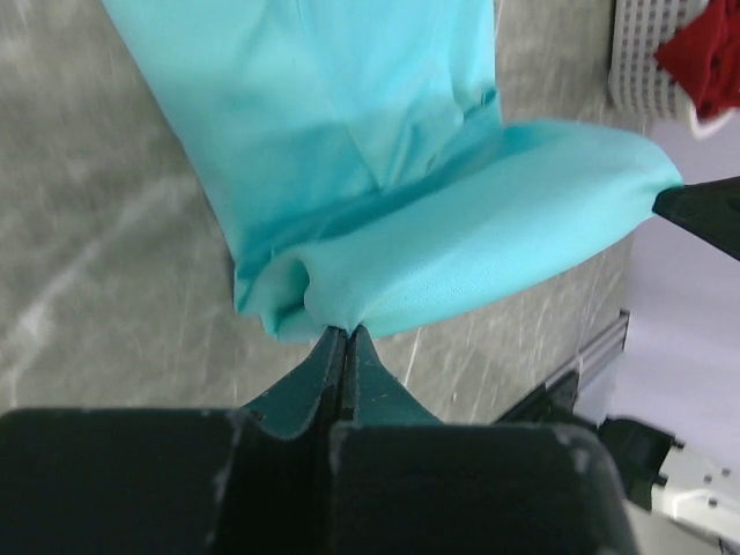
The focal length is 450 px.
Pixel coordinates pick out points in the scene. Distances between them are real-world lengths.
Operator: How long would a straight line from the point at (571,235) to the point at (36,32) be? No need to be exact.
Robot: 9 in
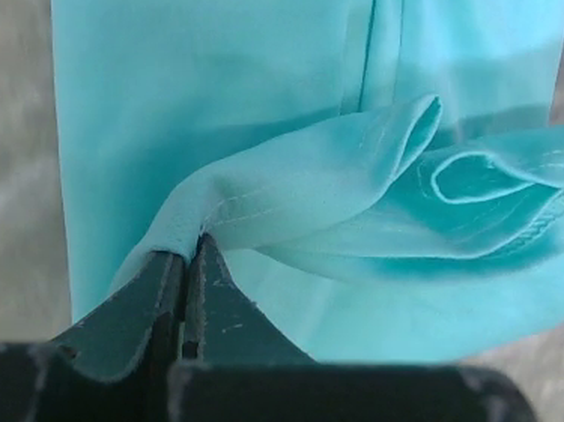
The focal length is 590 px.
Operator: How long would a straight line from the point at (148,283) to the point at (415,316) be? No need to be exact.
Robot: 7 in
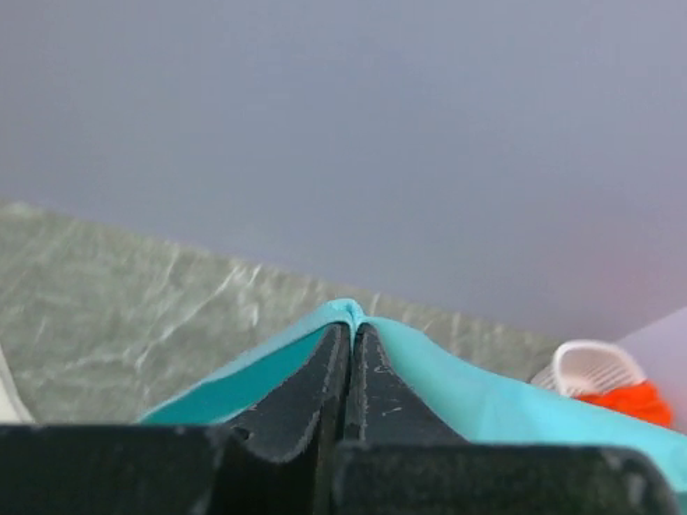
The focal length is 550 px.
Operator: How long would a straight line from the point at (239,16) to the point at (24,92) be? No need to be exact.
Robot: 8 in
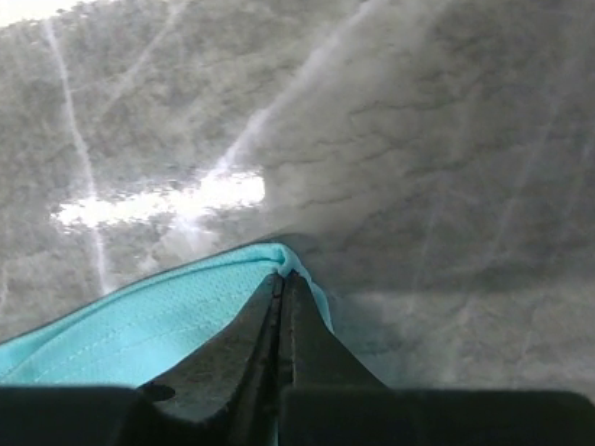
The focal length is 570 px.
Operator: How long would a straight line from the point at (491,272) to the point at (397,254) be? No need to be exact.
Robot: 1 in
